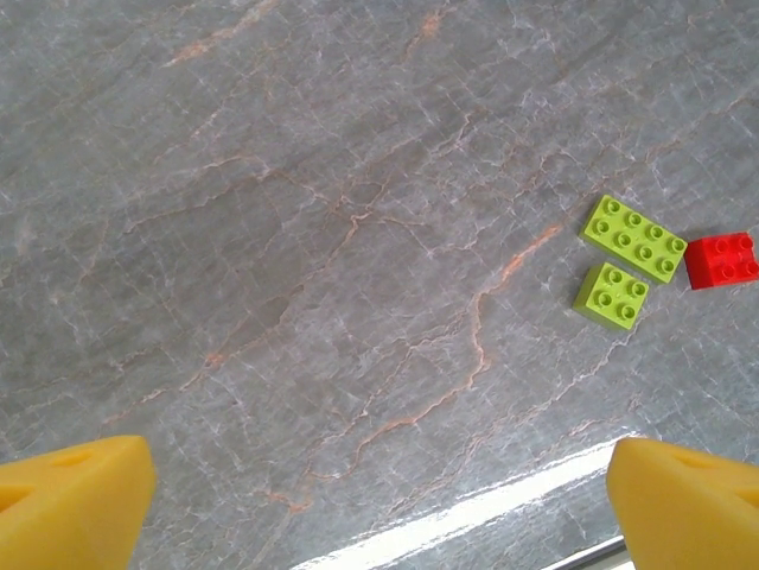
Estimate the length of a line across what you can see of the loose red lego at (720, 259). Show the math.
Real size: about 3.2 cm
Edges: (717, 235), (725, 285)
Apparent size = sqrt((725 - 717)^2 + (285 - 235)^2) = 51 px
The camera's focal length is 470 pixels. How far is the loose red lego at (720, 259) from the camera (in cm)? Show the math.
Depth = focal length * real size / apparent size = 470 * 3.2 / 51 = 29.5 cm
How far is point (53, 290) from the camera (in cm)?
28.8
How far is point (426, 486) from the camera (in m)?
0.282
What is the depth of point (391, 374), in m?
0.291
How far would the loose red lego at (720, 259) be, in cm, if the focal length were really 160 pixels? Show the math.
Depth = focal length * real size / apparent size = 160 * 3.2 / 51 = 10.0 cm
